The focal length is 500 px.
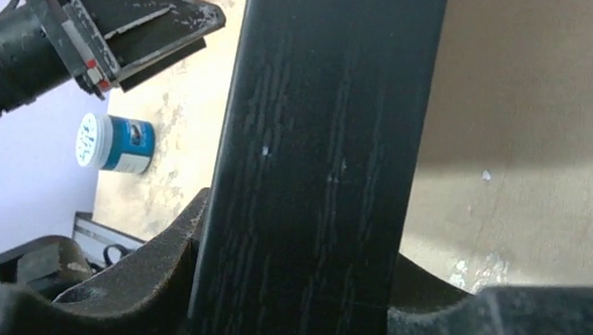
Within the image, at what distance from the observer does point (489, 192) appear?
0.271 m

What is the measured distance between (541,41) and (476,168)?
73 millimetres

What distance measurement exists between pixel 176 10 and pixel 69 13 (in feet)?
0.208

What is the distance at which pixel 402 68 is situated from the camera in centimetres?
7.3

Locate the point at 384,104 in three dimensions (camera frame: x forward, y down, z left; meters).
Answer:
(0.073, -0.009, -0.013)

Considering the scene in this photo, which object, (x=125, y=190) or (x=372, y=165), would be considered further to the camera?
(x=125, y=190)

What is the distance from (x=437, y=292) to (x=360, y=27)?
0.041 metres

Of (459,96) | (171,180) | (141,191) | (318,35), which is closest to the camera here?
(318,35)

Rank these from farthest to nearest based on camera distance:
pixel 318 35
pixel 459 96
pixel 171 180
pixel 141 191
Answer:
pixel 141 191, pixel 171 180, pixel 459 96, pixel 318 35

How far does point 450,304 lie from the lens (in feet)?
0.229

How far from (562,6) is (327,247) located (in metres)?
0.239

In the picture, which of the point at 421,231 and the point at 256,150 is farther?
the point at 421,231

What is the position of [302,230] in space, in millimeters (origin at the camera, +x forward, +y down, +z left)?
(73, 9, -1)

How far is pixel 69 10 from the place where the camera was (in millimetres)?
273

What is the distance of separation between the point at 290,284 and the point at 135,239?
550mm

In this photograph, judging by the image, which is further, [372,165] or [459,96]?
[459,96]

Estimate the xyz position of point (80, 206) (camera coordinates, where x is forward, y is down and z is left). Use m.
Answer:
(0.742, 0.058, 0.326)

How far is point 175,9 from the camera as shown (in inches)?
12.07

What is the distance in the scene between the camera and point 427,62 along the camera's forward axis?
7.3 centimetres

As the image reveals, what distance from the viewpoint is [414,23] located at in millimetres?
72

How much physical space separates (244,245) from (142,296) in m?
0.017

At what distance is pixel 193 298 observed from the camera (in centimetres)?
7.4

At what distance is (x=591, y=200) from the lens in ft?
0.770
